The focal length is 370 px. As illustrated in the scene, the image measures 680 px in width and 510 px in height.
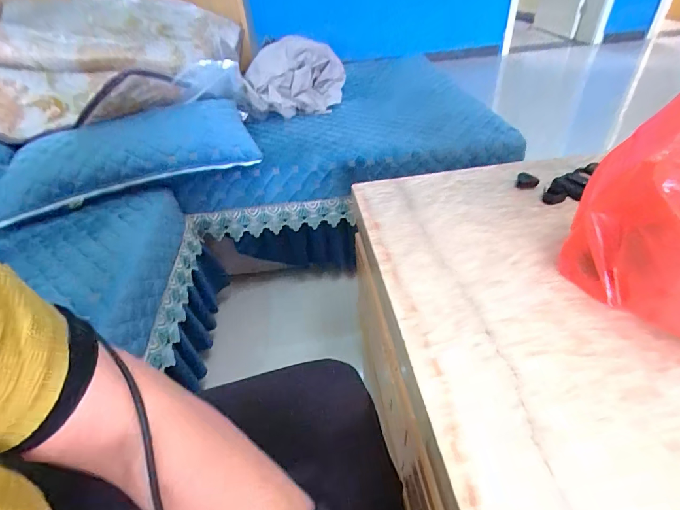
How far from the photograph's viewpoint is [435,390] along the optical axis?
39.6 centimetres

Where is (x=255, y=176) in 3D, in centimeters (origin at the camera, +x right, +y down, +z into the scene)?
(-21.5, -19.8, 92.6)

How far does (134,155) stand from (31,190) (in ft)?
0.798

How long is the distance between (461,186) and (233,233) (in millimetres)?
622

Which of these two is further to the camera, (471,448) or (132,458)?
(471,448)

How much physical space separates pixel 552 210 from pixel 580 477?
44.1 cm

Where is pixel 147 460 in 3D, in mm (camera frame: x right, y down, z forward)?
(-129, 138, 244)

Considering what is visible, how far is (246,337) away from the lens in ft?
4.103

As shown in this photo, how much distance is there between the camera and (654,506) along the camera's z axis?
11.96 inches

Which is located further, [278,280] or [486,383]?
[278,280]

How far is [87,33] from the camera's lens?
1.153 m

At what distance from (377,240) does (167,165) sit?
1.737ft

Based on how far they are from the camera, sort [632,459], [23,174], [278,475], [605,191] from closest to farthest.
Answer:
[278,475], [632,459], [605,191], [23,174]

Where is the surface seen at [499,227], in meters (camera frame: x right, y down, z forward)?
(0.268, -0.047, 0.615)

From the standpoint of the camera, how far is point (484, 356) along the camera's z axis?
1.390ft

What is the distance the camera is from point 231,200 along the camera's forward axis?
97.9 centimetres

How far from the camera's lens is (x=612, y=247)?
43.2cm

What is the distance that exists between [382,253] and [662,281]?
336mm

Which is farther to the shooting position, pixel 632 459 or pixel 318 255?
pixel 318 255

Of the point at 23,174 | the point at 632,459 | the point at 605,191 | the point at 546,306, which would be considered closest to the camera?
the point at 632,459

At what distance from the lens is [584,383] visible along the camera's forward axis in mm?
389

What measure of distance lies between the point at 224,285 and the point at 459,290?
0.841 metres

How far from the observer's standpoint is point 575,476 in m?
0.324
